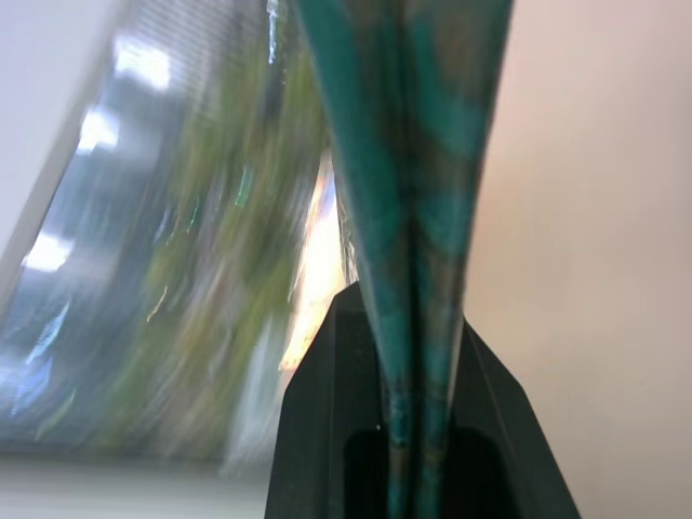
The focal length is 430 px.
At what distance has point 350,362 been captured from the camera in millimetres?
63

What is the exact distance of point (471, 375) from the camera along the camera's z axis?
66mm

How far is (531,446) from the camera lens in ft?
0.190

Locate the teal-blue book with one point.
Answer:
(416, 150)

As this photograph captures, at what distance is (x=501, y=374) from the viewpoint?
6.8 centimetres

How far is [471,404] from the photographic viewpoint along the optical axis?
0.203 ft

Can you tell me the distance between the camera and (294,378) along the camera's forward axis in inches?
2.56

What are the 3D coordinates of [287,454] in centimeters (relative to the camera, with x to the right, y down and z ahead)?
(-0.8, 2.6, 5.7)

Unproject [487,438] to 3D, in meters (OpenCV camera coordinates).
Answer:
(0.019, 0.024, 0.058)

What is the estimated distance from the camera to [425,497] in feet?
0.206

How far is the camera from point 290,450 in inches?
2.24
